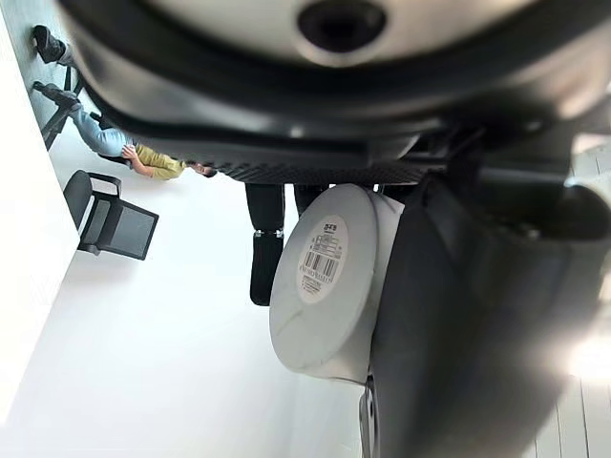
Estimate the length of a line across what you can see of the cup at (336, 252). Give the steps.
True size ~ 5.6 cm
Edges: (310, 374), (351, 184)
Size in pixels = sqrt((351 - 310)**2 + (374 - 184)**2) = 194 px
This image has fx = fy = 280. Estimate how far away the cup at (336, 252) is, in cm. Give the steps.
Distance from the camera = focal length * true size / size in pixels = 280 * 5.6 / 194 = 8.1 cm
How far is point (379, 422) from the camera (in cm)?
5.9
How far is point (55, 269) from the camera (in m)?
0.66
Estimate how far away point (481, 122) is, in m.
0.04
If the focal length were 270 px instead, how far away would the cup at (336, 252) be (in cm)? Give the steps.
Distance from the camera = focal length * true size / size in pixels = 270 * 5.6 / 194 = 7.8 cm
